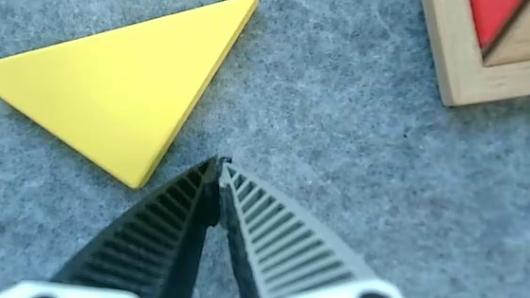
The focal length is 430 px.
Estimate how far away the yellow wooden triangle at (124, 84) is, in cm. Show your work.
Real size: about 4.5 cm
Opposite edges: (110, 30), (148, 177)
Size in pixels = sqrt((148 - 110)^2 + (177 - 30)^2) = 152 px
Depth = focal length * real size / size in pixels = 430 * 4.5 / 152 = 12.7 cm
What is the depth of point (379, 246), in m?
0.123
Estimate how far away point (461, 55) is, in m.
0.115
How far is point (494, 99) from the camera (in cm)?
11.4
